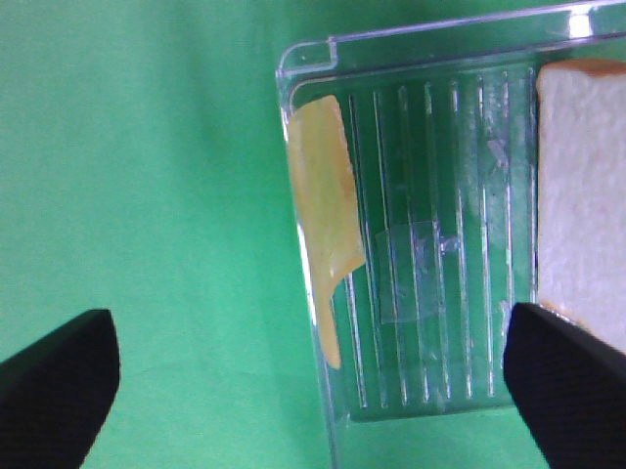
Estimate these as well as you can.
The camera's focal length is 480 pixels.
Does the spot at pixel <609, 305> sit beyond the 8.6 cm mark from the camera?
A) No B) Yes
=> B
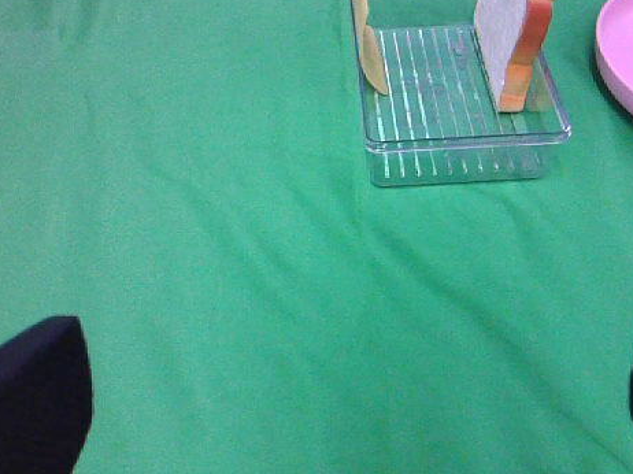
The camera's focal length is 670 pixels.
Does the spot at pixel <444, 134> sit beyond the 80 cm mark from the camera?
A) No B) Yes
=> A
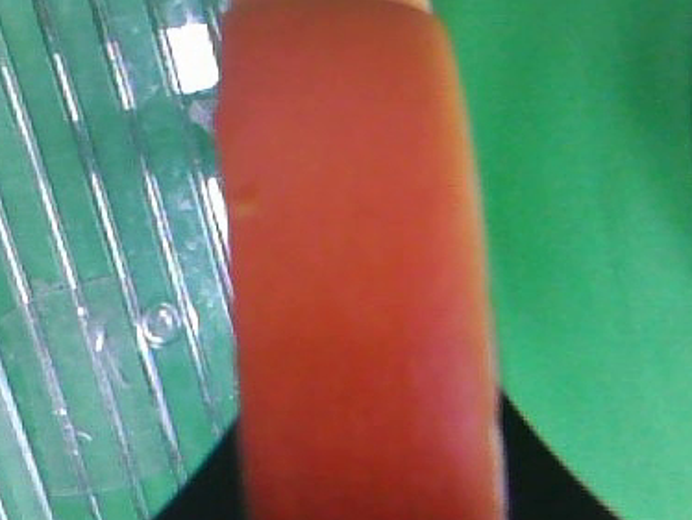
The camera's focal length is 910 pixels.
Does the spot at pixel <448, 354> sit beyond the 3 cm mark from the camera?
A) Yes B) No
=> A
